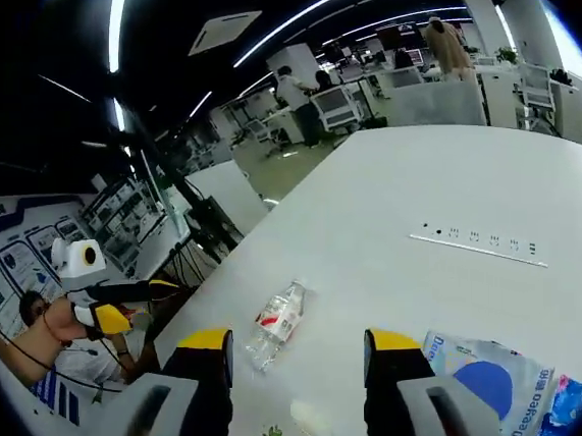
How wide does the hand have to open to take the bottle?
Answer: Roughly 5.6 cm.
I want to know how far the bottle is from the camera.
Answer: Roughly 31.1 cm.
